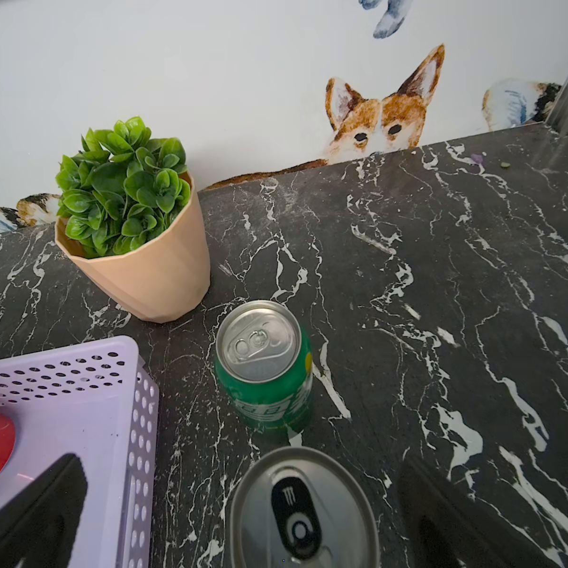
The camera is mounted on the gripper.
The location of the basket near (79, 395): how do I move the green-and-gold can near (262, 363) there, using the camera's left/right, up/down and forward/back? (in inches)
6.9 inches to the left; 2.3 inches down; 5.1 inches forward.

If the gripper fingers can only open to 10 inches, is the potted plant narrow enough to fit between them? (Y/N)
Y.

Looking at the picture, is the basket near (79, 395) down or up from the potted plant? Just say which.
Down.

